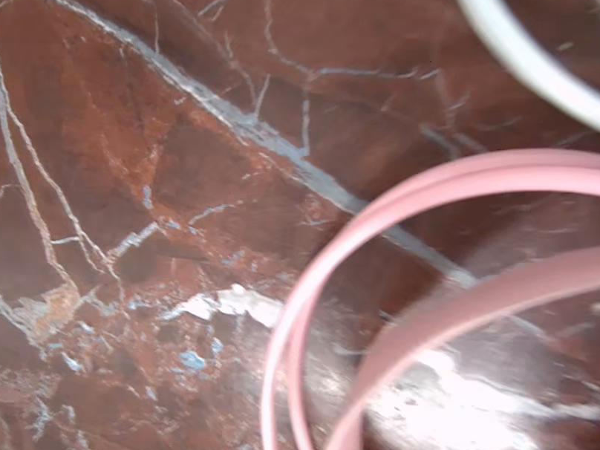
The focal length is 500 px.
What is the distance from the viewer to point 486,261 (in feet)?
0.584

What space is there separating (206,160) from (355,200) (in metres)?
0.057

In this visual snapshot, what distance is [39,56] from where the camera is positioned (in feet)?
0.646

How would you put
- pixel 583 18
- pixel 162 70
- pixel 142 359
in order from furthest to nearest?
1. pixel 142 359
2. pixel 162 70
3. pixel 583 18

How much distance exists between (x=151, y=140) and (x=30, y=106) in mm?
49

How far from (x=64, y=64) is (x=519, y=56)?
157 millimetres

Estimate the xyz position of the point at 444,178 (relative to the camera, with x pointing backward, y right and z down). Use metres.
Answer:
(-0.157, 0.045, -0.013)

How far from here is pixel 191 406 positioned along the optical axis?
0.695ft

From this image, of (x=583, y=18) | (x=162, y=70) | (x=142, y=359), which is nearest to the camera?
(x=583, y=18)

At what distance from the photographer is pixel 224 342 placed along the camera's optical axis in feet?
0.667

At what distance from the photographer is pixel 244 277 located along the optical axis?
0.197 meters

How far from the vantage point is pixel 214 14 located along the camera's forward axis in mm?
182

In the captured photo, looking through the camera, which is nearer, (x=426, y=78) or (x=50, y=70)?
(x=426, y=78)

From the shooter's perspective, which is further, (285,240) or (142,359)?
(142,359)

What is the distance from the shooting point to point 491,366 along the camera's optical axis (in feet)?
0.603

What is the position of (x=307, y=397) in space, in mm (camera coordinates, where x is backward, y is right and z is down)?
(-200, 3, 67)

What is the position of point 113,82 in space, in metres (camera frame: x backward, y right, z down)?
(-0.193, -0.068, -0.047)

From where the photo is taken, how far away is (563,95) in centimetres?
13.1

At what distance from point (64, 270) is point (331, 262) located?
0.378 feet

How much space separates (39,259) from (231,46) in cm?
11.4

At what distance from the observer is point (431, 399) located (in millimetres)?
190

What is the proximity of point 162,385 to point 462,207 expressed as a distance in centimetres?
14.1
